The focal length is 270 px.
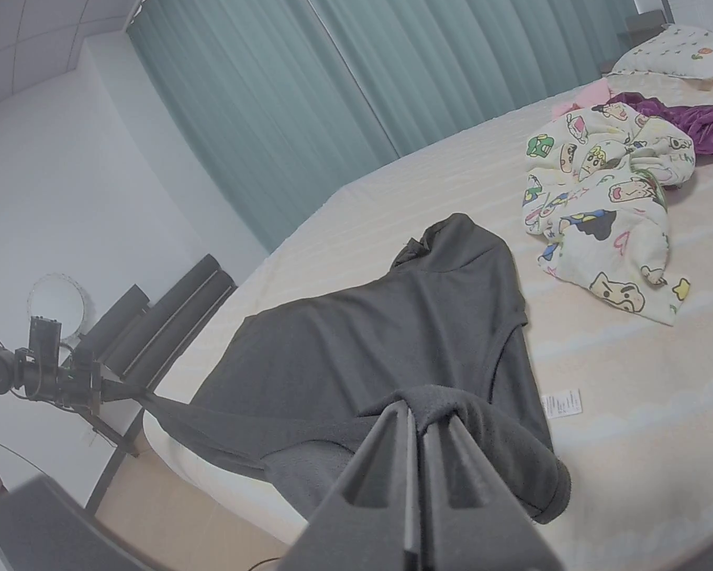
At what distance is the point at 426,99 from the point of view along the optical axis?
133.9 centimetres

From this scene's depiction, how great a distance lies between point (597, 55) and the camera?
78.6 centimetres

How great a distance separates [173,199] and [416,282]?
242.9 centimetres

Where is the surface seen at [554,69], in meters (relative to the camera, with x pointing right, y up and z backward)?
(1.017, 1.170, -0.936)

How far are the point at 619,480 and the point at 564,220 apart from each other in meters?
0.217

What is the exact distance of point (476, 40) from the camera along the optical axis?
3.319 feet

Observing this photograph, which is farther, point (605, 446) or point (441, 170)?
point (441, 170)

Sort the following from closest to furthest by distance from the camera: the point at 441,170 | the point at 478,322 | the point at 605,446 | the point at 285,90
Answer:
the point at 605,446, the point at 478,322, the point at 441,170, the point at 285,90

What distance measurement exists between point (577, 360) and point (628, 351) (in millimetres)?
41

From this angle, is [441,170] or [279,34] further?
[279,34]

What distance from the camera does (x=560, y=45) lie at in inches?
32.89

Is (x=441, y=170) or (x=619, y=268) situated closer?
(x=619, y=268)

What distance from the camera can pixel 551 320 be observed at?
0.668 ft

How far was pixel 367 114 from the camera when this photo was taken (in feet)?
5.021

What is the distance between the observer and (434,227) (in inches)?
17.39

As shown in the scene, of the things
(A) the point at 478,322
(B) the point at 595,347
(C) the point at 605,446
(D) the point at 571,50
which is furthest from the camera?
(D) the point at 571,50

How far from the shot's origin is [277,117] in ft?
5.751

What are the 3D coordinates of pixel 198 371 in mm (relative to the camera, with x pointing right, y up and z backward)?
(-382, -205, -611)

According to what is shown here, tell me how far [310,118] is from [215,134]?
3.134ft

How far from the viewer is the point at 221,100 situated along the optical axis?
1786 mm

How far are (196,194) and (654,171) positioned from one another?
274.8cm

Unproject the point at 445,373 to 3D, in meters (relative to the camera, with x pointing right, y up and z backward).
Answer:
(0.074, -0.076, -0.220)

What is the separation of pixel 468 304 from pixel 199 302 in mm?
2298
